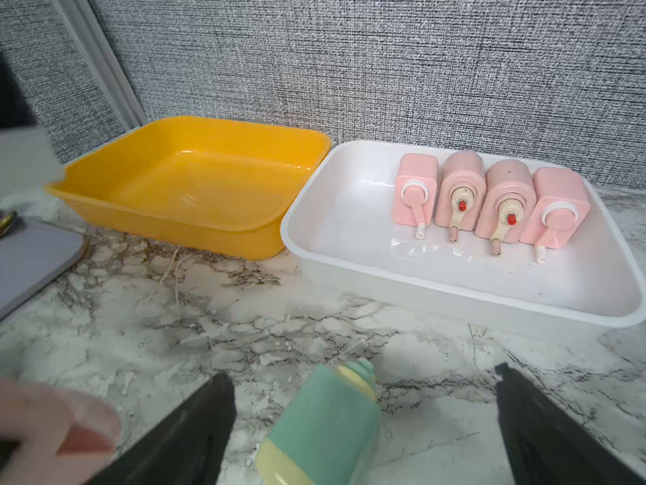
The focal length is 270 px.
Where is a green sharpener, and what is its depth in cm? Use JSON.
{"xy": [325, 424], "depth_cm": 16.3}
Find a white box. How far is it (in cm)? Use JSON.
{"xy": [489, 313], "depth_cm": 25.9}
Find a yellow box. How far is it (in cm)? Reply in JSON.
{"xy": [175, 235], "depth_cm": 34.4}
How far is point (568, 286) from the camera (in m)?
0.325
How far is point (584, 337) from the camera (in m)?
0.244
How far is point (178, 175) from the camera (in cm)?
51.3
